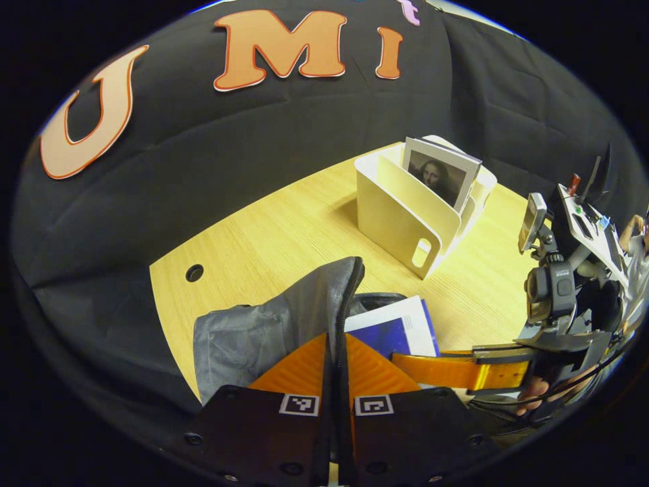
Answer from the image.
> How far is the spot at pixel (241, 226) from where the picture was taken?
Approximately 0.576 meters.
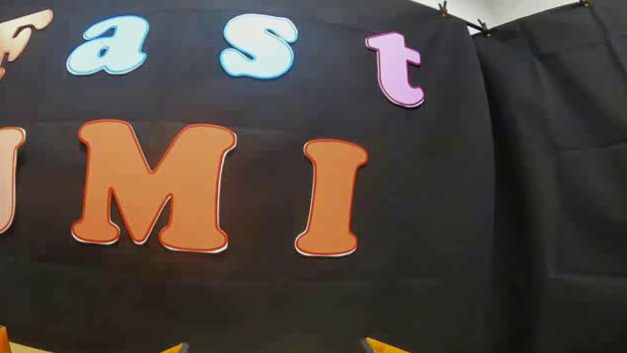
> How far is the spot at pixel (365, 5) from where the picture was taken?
Approximately 0.834 meters.
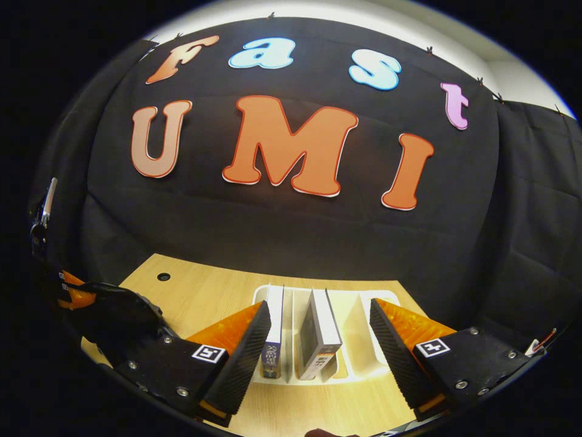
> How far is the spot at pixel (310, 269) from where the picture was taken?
Approximately 0.696 meters.
